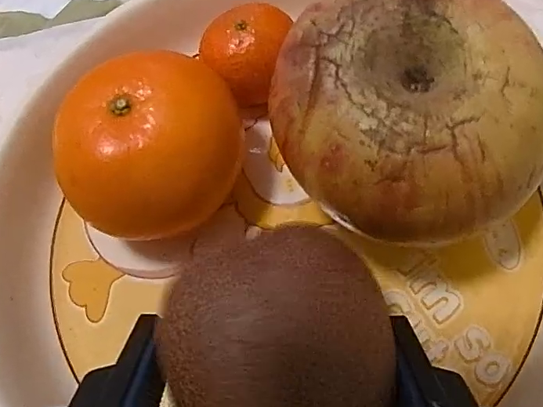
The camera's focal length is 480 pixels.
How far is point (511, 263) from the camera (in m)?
0.13
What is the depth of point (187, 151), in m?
0.12
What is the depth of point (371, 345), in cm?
9.4
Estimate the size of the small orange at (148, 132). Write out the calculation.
Real size ≈ 5.3 cm
Edges: (148, 52), (148, 239)
Apparent size = 239 − 52 = 187 px
